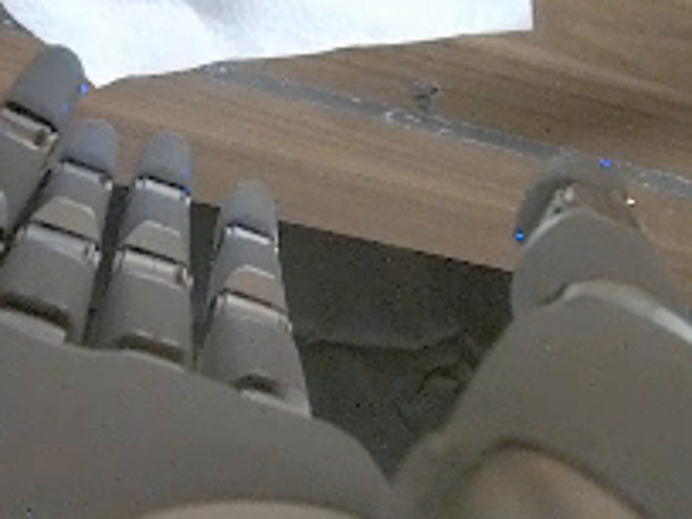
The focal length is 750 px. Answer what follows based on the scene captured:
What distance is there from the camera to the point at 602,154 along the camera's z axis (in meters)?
0.335

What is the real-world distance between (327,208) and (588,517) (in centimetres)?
45.6

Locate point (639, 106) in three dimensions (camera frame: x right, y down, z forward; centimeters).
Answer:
(10.0, -5.1, 28.5)

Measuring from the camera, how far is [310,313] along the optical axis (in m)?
0.574

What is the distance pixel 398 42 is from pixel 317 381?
0.372m

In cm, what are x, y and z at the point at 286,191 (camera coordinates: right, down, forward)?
(-4.0, -4.0, 47.5)

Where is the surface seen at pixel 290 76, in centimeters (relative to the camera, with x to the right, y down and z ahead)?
(-2.3, -6.6, 28.8)

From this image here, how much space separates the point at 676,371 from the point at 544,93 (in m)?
0.226

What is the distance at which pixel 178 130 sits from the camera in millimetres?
370

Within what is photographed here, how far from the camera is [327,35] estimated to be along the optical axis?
0.230m

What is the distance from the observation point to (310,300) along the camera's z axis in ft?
1.885

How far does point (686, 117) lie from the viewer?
290 millimetres

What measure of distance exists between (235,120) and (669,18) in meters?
0.192

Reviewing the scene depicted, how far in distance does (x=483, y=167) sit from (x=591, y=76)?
11.5 centimetres

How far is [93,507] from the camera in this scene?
6.0 cm

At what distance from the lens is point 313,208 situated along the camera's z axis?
51.4 centimetres

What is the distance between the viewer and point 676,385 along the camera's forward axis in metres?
0.067
